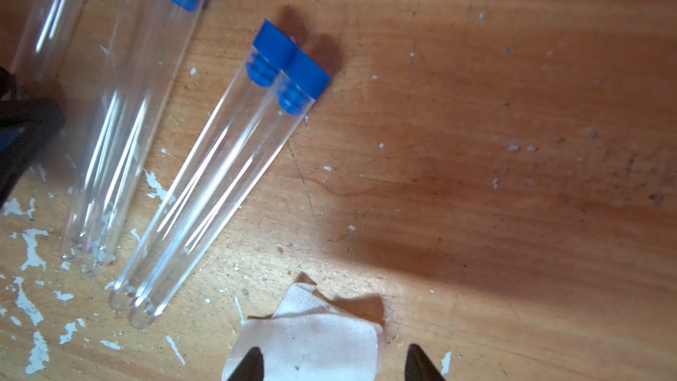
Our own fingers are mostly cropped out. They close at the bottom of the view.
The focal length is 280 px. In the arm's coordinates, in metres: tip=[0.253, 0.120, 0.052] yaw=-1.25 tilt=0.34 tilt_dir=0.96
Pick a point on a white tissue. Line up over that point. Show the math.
White tissue: pixel (320, 346)
Where the gripper would land: (355, 296)
Gap right in the picture ≈ -0.017 m
Gap up in the picture ≈ -0.027 m
Picture right, in the arm's axes = (cos(yaw), sin(yaw)) = (cos(-1.25), sin(-1.25)) = (0.315, -0.949)
Picture up, in the arm's axes = (-sin(yaw), cos(yaw)) = (0.949, 0.315)
Move = gap right · picture right + gap up · picture up = -0.017 · (0.315, -0.949) + (-0.027) · (0.949, 0.315) = (-0.031, 0.008) m
New position = tip + move = (0.253, 0.120) + (-0.031, 0.008) = (0.222, 0.128) m
Distance to move = √((-0.031)² + 0.008²) = 0.032 m
Already lined up (within 0.02 m)? 0.032 ≥ 0.02, so no
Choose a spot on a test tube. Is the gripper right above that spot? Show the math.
Test tube: pixel (155, 281)
Where the gripper would land: (355, 296)
Gap right in the picture ≈ -0.113 m
Gap up in the picture ≈ -0.006 m (as if seen from straight overhead; perspective puts the point's pixel above the landing spot)
Picture right, in the arm's axes = (cos(yaw), sin(yaw)) = (cos(-1.25), sin(-1.25)) = (0.315, -0.949)
Picture up, in the arm's axes = (-sin(yaw), cos(yaw)) = (0.949, 0.315)
Move = gap right · picture right + gap up · picture up = -0.113 · (0.315, -0.949) + (-0.006) · (0.949, 0.315) = (-0.041, 0.105) m
New position = tip + move = (0.253, 0.120) + (-0.041, 0.105) = (0.212, 0.225) m
Distance to move = √((-0.041)² + 0.105²) = 0.113 m
Lined up (within 0.02 m)? 0.113 ≥ 0.02, so no
